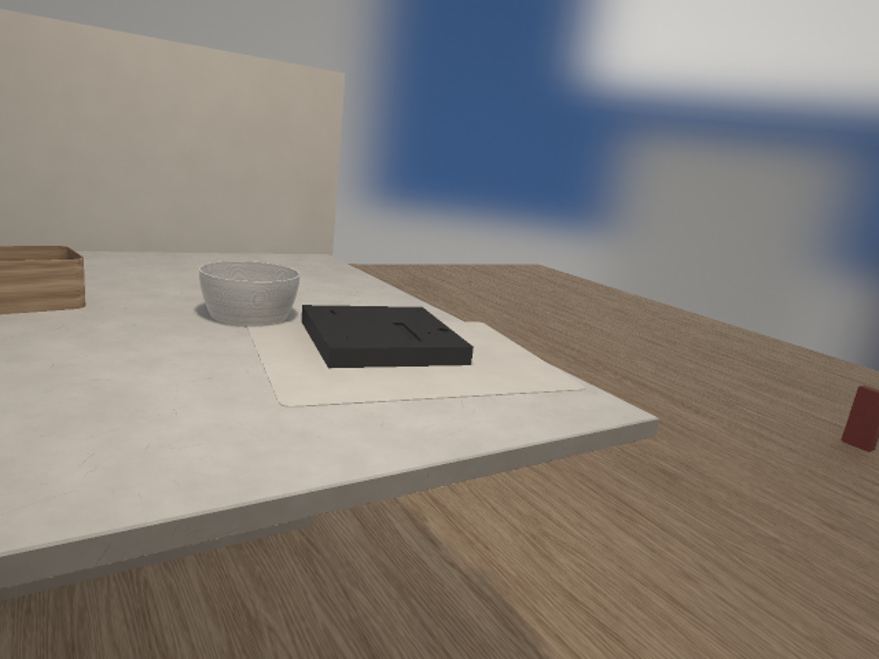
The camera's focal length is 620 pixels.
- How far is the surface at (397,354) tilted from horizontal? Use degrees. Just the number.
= 88
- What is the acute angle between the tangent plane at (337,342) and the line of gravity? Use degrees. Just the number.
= 88
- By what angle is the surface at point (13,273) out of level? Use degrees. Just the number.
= 90
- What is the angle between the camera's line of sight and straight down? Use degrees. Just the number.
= 74
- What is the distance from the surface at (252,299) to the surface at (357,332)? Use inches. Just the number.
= 6.8
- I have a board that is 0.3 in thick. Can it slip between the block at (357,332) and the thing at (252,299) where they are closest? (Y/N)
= Y
